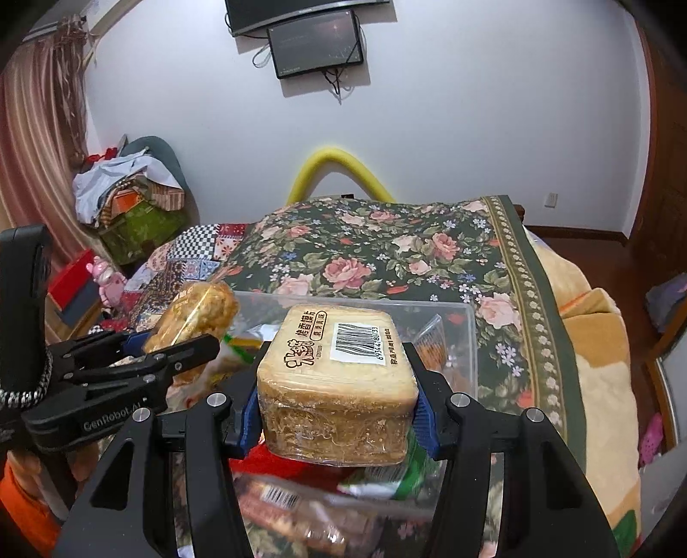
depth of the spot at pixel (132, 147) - 1132mm
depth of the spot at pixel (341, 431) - 83mm
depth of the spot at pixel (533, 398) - 178mm
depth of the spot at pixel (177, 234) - 1418mm
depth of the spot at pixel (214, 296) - 171mm
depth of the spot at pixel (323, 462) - 87mm
